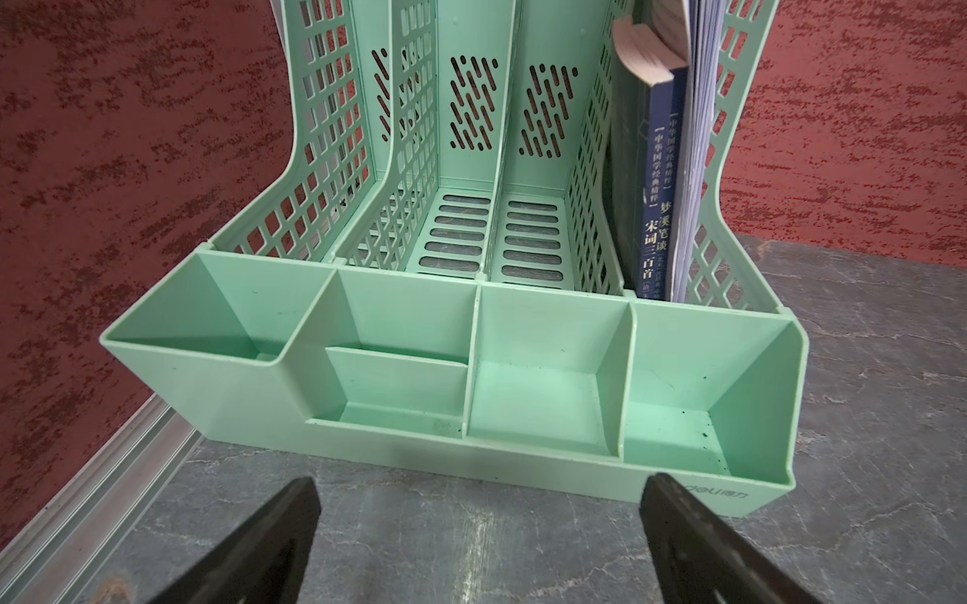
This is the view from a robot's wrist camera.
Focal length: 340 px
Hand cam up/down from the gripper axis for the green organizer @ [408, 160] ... Up
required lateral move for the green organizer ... Left
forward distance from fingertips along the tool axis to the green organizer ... 10.2 inches
